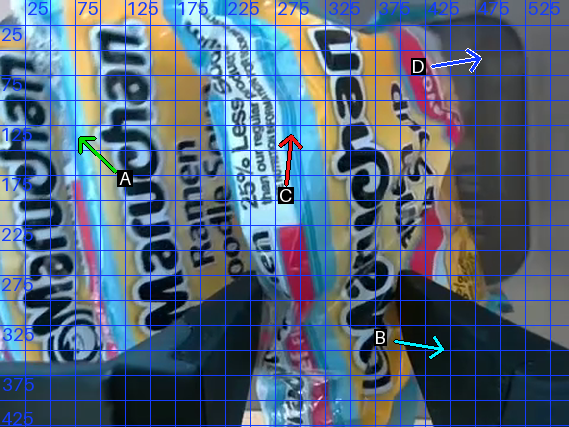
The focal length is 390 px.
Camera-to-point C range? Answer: Approx. 8.3 centimetres.
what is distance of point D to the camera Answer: Approx. 16.3 centimetres.
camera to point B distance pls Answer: Approx. 7.8 centimetres.
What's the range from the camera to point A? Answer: Approx. 9.6 centimetres.
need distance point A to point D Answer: Approx. 15.7 centimetres.
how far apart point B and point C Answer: Approx. 5.5 centimetres.
